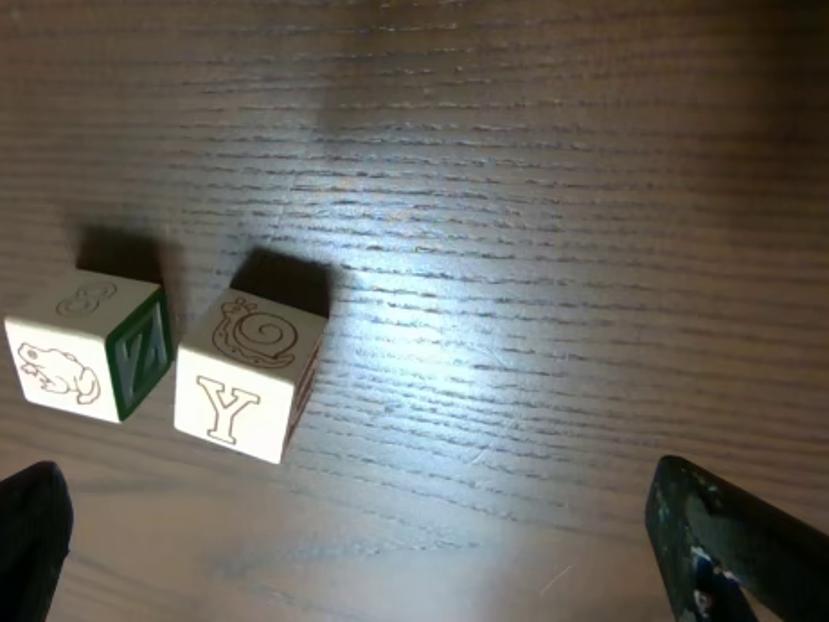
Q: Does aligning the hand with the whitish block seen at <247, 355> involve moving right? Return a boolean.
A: False
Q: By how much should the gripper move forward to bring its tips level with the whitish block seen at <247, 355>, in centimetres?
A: 5.0 centimetres.
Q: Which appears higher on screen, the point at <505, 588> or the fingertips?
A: The fingertips.
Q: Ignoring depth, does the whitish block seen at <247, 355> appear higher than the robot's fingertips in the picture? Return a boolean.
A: True.
